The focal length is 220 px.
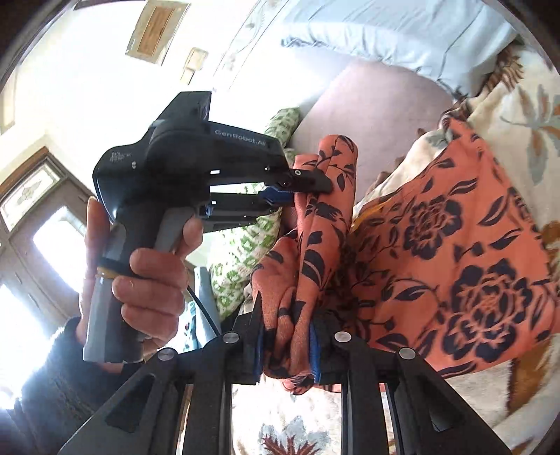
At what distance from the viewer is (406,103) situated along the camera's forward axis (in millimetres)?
314

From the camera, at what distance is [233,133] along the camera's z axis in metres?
0.119

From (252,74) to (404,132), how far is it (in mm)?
581

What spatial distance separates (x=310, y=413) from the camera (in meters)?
0.208

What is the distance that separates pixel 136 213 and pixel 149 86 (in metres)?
1.028

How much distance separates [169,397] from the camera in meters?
0.047

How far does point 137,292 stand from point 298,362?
87 millimetres

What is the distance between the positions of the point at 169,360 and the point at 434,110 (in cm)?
50.3

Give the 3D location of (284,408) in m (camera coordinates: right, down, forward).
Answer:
(0.001, 0.251, 0.249)

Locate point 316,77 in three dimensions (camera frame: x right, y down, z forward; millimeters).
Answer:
(110, -542, 573)

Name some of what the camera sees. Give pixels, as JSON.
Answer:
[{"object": "door", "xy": [32, 224]}]

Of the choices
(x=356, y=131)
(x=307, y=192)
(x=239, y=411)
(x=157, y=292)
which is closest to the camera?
(x=157, y=292)

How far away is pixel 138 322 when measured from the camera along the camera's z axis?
0.087 meters

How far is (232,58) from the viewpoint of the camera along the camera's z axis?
567 mm

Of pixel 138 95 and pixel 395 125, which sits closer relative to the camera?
pixel 395 125

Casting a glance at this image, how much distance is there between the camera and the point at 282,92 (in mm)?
636

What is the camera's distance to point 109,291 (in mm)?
88

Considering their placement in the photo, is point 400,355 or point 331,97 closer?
point 400,355
